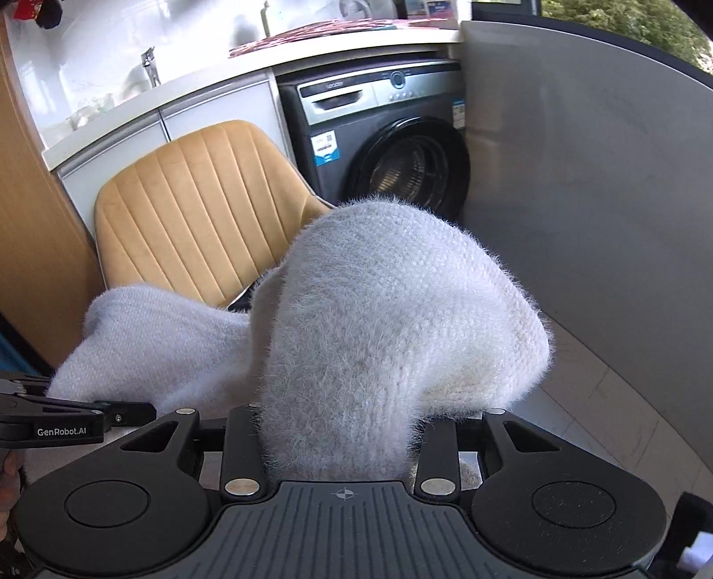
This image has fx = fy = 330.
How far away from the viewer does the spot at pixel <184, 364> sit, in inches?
approx. 6.0 inches

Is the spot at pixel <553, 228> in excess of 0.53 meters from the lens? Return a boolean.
true

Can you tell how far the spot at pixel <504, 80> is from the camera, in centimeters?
approx. 71.5 centimeters

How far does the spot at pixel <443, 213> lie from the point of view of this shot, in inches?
approx. 42.0 inches

